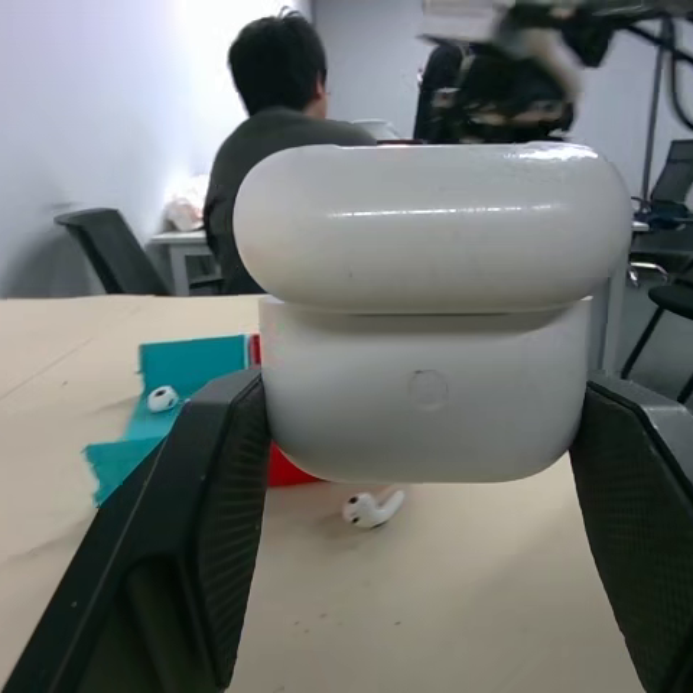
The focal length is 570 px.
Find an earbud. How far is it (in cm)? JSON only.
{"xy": [363, 511], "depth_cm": 24.4}
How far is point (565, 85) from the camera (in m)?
0.313
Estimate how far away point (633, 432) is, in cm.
7.3
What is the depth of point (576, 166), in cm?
7.6
